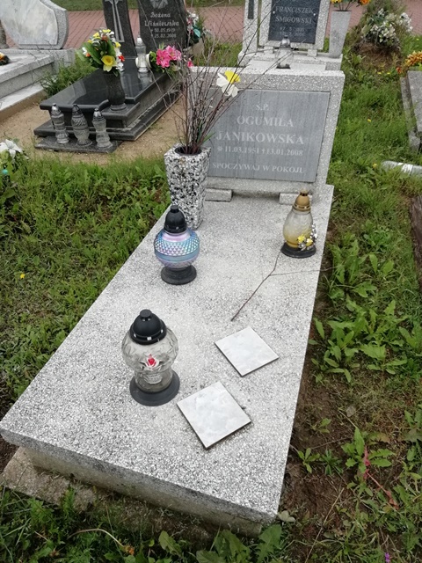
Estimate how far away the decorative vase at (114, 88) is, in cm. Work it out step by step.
Edge pixels: (111, 71), (119, 110)
True size ≈ 32.9 cm
Size in the image = sqrt((119 - 111)^2 + (110 - 71)^2) = 40 px
Focal length ≈ 420 px
Depth = focal length * true size / size in the image = 420 * 32.9 / 40 = 345.4 cm
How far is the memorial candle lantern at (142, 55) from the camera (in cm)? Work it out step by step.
Edge pixels: (138, 36), (143, 73)
True size ≈ 33.7 cm
Size in the image = sqrt((143 - 138)^2 + (73 - 36)^2) = 37 px
Depth = focal length * true size / size in the image = 420 * 33.7 / 37 = 382.5 cm
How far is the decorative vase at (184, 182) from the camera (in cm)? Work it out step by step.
Edge pixels: (203, 148), (195, 230)
True size ≈ 37.1 cm
Size in the image = sqrt((203 - 195)^2 + (230 - 148)^2) = 82 px
Depth = focal length * true size / size in the image = 420 * 37.1 / 82 = 190.0 cm
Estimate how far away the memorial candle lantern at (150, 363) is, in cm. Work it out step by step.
Edge pixels: (144, 309), (160, 405)
True size ≈ 26.9 cm
Size in the image = sqrt((160 - 144)^2 + (405 - 309)^2) = 97 px
Depth = focal length * true size / size in the image = 420 * 26.9 / 97 = 116.5 cm
